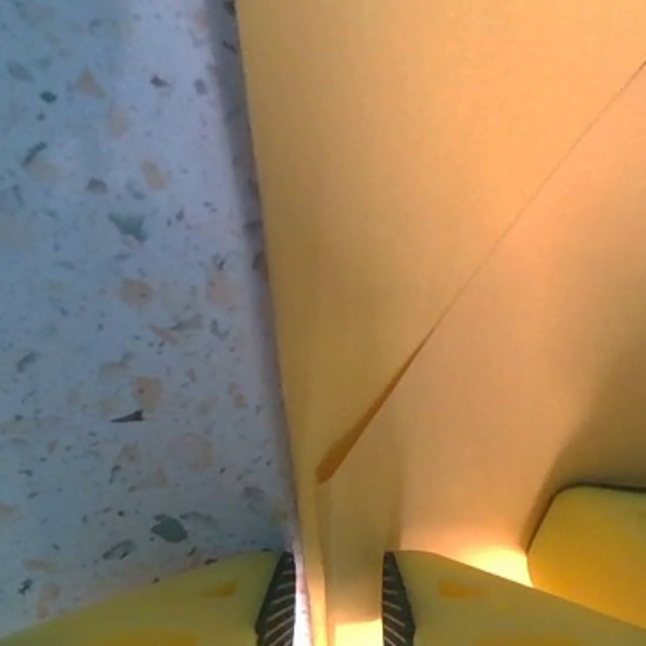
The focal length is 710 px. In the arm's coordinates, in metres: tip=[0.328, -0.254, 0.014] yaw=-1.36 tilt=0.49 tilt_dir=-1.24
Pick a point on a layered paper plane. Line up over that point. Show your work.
Layered paper plane: at (507, 219)
Spot straight below the gripper: (334, 580)
Gap right in the image ≈ 0.020 m
Gap up in the image ≈ 0.048 m
Image right, in the arm's axes = (cos(yaw), sin(yaw)) = (cos(-1.36), sin(-1.36)) = (0.209, -0.978)
Image up, in the arm's axes = (-sin(yaw), cos(yaw)) = (0.978, 0.209)
Move = gap right × image right + gap up × image up = 0.020 × (0.209, -0.978) + 0.048 × (0.978, 0.209) = (0.051, -0.010) m
New position = tip + move = (0.328, -0.254) + (0.051, -0.010) = (0.379, -0.264) m
Distance to move = √(0.051² + (-0.010)²) = 0.052 m
Lined up before moving (within 0.02 m)? 0.052 ≥ 0.02, so no
